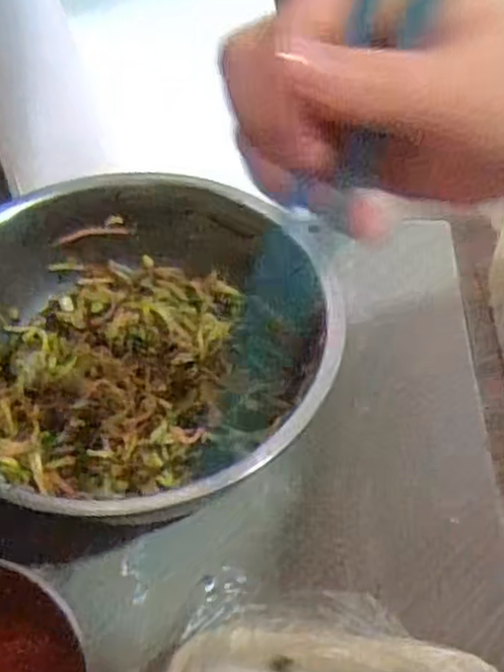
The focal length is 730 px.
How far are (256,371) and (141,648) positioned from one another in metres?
0.165

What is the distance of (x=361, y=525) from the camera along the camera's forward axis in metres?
0.387

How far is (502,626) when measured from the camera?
1.159 feet

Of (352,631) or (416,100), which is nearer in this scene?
(416,100)

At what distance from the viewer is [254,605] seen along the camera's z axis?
0.344 meters

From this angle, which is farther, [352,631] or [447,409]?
[447,409]

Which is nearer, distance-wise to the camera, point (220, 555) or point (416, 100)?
point (416, 100)

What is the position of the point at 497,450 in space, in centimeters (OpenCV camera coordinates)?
(47.8, 22.7, 146.2)

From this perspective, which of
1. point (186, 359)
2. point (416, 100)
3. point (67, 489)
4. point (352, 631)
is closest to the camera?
point (416, 100)

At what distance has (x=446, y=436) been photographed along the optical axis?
41.9cm

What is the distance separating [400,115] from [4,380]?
0.283 m

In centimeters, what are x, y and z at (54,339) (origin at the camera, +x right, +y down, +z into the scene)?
(-11.9, 0.2, 43.6)

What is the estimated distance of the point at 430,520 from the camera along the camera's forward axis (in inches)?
15.36

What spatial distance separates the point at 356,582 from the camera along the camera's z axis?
0.367m

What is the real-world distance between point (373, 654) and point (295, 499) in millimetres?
100

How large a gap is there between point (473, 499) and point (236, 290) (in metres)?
0.181

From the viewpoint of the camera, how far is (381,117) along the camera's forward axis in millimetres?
207

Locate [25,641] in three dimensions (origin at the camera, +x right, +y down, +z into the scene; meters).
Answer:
(-0.103, 0.139, 0.316)

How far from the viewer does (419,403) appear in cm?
43.3

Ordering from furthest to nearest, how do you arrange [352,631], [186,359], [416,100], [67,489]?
[186,359]
[67,489]
[352,631]
[416,100]

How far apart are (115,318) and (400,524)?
0.203m

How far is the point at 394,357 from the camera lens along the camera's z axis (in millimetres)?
452

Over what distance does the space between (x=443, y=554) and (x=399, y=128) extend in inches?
9.73
